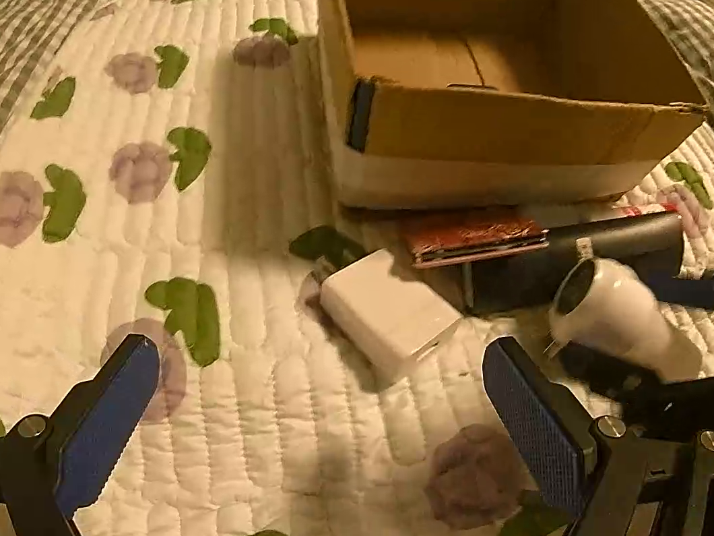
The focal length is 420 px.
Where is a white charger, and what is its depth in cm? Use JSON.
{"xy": [386, 311], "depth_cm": 17.2}
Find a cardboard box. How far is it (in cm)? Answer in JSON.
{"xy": [490, 65], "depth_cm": 30.1}
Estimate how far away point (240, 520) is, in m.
0.13
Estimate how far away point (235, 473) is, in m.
0.14
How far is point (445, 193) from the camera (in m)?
0.21
